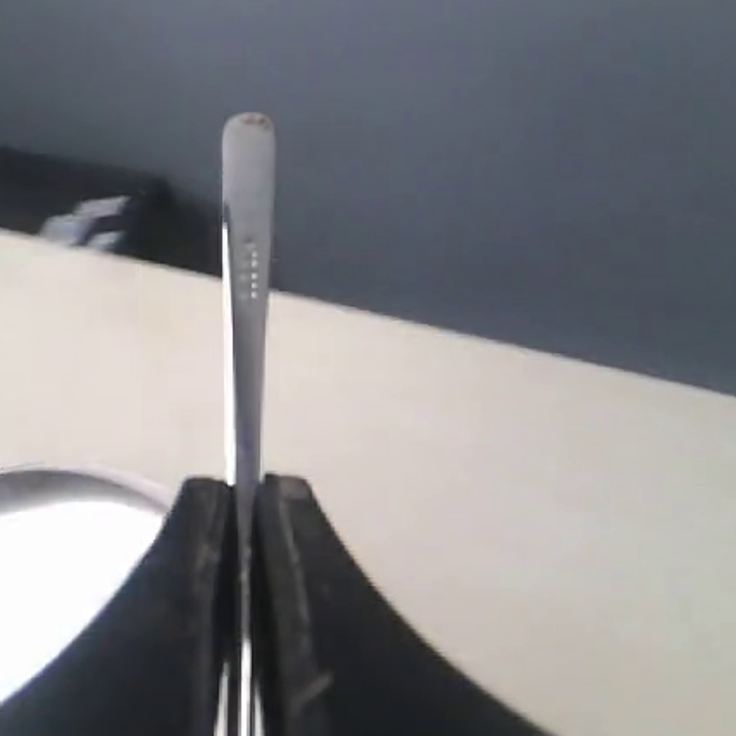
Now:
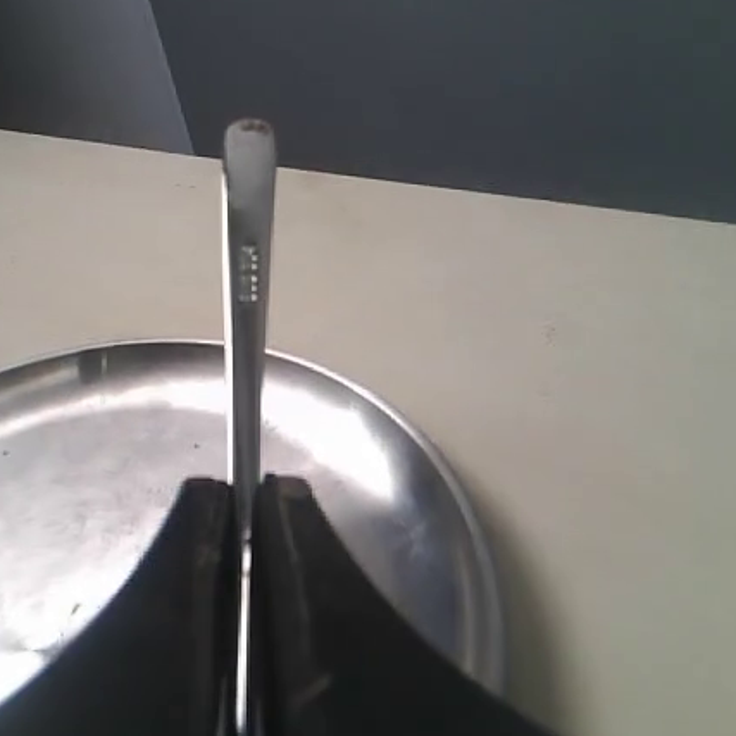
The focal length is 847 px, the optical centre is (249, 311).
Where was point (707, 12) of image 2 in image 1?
[434, 77]
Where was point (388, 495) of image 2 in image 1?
hidden
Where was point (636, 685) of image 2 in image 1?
hidden
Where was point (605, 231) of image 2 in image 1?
[347, 345]
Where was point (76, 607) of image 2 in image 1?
hidden
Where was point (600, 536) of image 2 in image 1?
hidden
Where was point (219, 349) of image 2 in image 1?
[81, 486]
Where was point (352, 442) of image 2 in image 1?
hidden
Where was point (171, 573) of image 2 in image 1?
on the gripper
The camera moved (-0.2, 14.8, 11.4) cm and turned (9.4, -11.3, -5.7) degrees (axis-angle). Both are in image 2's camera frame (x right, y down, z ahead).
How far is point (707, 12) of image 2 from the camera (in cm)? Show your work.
In image 1: (434, 77)
Lens distortion: small
Without the rotation = (434, 77) rotated by (-9.4, 11.3, 5.7) degrees = (628, 239)
Disparity in y = 239 - 12 = 227 px
Pixels from centre = 239 - 311 = -72 px
Depth = (focal length * move down - pixels from centre * move ahead) / disparity = (847 * 14.8 - (-72) * 11.4) / 227 = (12535.6 - (-820.8)) / 227 = 13356.4 / 227 = 58.8 cm
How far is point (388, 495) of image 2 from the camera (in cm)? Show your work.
In image 1: hidden, so can't triangulate
Depth by eye ≈ 25.7 cm
